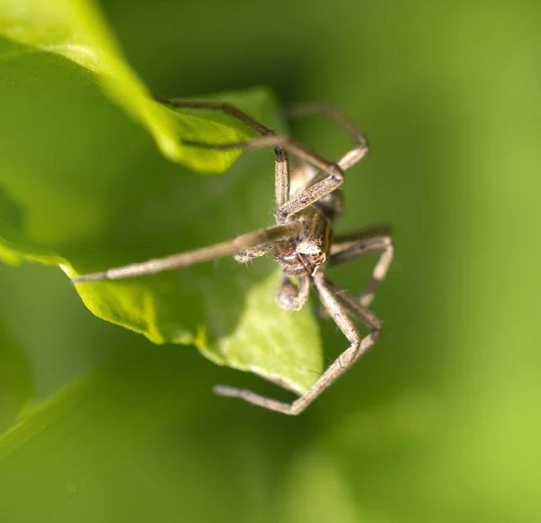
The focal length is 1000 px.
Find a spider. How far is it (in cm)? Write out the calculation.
Location: (295, 241)
Edge pixels: (233, 105), (330, 384)
Apparent size = √((330 - 233)² + (384 - 105)²) = 295 px
Real size ≈ 2.3 cm
Distance = focal length · real size / apparent size = 1000 · 2.3 / 295 = 7.8 cm
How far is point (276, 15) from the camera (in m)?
0.080
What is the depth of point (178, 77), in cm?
7.9
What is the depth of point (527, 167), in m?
0.078
